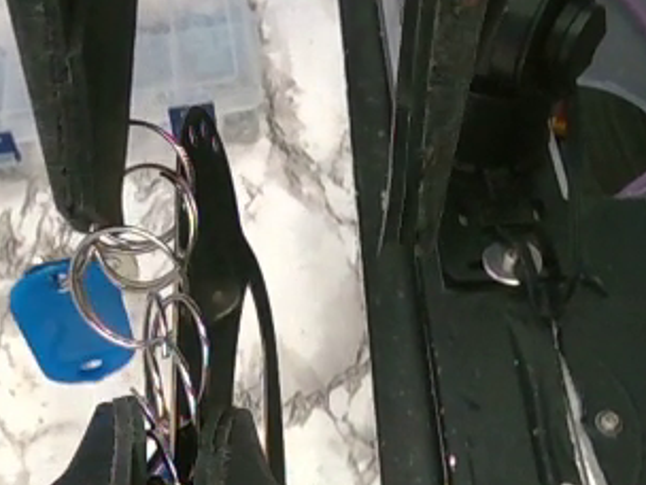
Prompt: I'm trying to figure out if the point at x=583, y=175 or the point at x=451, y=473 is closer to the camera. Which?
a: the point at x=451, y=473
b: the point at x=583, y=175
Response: a

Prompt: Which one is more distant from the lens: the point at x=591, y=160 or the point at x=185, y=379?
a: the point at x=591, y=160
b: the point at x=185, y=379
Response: a

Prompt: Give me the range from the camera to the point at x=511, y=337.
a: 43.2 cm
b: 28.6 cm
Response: a

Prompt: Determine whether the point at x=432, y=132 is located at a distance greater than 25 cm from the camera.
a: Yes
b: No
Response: b

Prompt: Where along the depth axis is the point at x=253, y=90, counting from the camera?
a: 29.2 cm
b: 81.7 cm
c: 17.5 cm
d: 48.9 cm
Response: d

